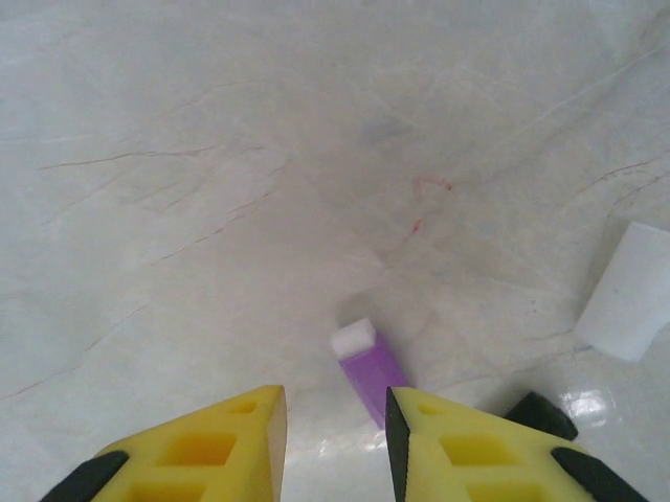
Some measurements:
Estimate the distance from the camera to the loose purple pen cap located at <372, 371>.
A) 0.115 metres B) 0.031 metres C) 0.060 metres D) 0.221 metres
=> A)
Tell me the distance between point <60, 420> and the loose purple pen cap located at <372, 371>.
A) 0.126 metres B) 0.057 metres
=> A)
Distance from camera to the white cap located at <626, 293>: does it exceed 0.061 metres?
A) No B) Yes
=> B)
Please report the distance between the lens and point <248, 195>.
A) 0.436 metres B) 0.063 metres C) 0.228 metres D) 0.119 metres
=> D)
please estimate depth for point <226, 88>
A) 0.038 metres B) 0.065 metres C) 0.113 metres D) 0.197 metres
=> C)
Nearer to camera: point <666, 226>, or point <60, 420>?
A) point <60, 420> B) point <666, 226>
=> B)
Given 0.35 metres, is point <66, 442> nearer the camera than that?
A) Yes B) No
=> A)
